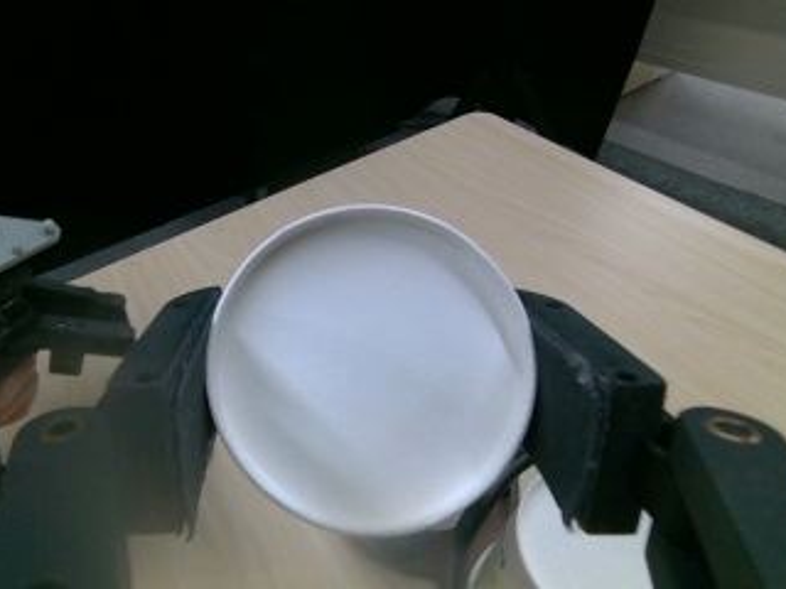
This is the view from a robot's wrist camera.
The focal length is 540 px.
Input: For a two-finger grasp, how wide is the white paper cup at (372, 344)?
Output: 5.1 cm
